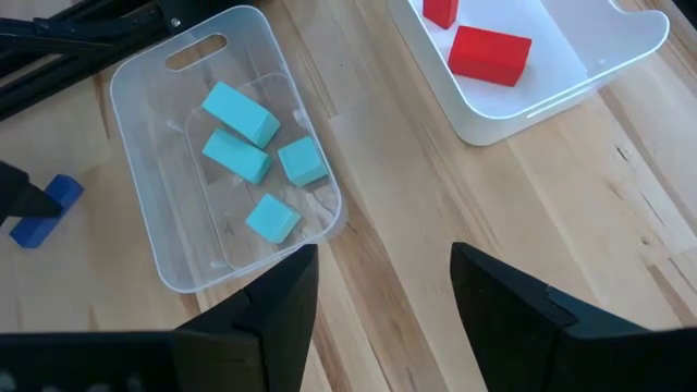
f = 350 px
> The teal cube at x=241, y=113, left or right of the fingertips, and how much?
left by 11.2 cm
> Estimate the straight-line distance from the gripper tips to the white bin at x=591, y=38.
roughly 29.6 cm
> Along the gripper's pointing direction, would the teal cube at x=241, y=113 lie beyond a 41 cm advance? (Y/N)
N
